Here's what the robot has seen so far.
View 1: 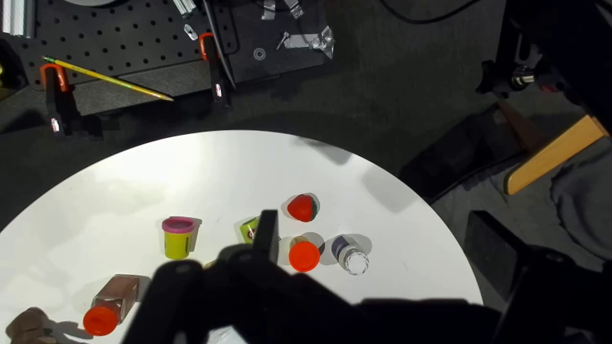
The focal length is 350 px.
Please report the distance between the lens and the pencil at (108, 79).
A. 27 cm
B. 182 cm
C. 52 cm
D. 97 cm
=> C
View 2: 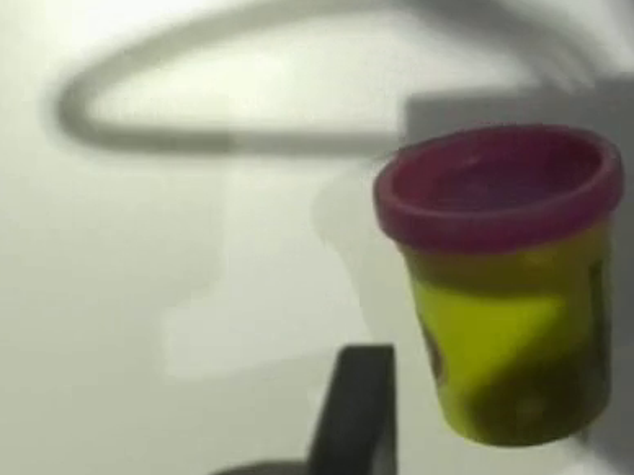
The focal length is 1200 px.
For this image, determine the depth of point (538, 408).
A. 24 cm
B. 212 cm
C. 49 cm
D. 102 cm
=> A
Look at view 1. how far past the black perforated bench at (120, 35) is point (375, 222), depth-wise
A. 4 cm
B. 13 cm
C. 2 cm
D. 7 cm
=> B
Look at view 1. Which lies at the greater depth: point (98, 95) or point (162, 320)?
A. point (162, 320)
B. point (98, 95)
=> B
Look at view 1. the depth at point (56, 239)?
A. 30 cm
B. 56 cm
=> B
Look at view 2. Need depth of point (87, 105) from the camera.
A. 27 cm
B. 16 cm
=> A
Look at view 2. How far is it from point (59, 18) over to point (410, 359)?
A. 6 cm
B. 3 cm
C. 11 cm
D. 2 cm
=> C
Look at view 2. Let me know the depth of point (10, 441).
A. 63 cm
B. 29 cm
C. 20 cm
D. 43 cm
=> B
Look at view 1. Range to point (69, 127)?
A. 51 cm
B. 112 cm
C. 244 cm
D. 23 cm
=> A
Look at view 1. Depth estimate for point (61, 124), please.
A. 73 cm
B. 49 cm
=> B
